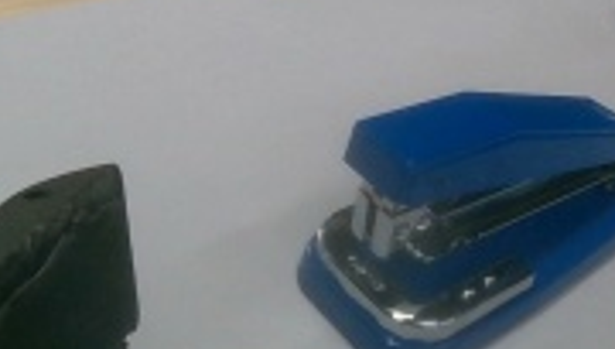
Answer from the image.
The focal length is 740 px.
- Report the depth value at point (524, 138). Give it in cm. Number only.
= 20
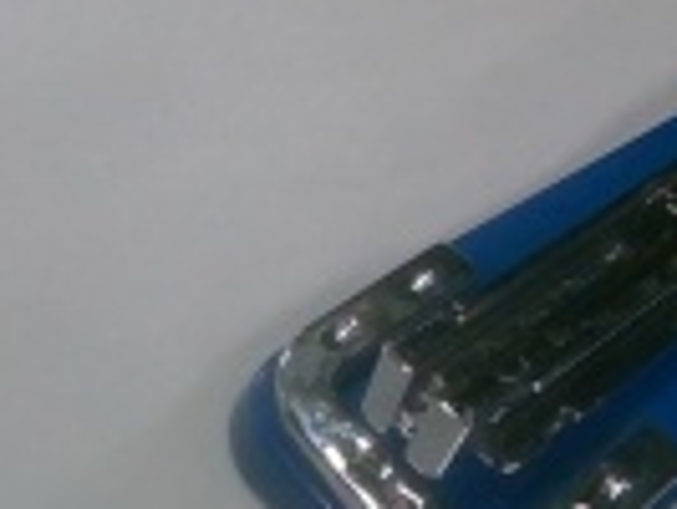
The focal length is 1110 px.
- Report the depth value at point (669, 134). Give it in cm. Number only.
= 23
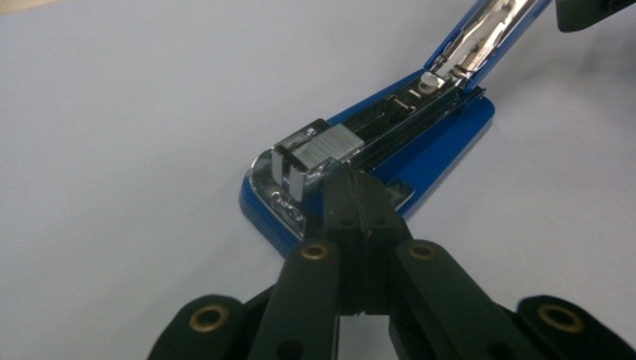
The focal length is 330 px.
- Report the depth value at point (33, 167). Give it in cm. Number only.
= 14
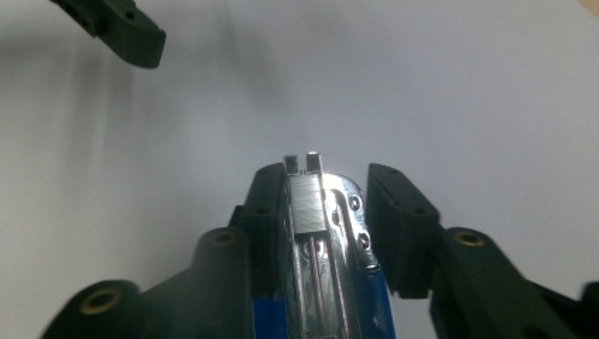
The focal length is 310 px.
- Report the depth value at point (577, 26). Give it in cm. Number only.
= 22
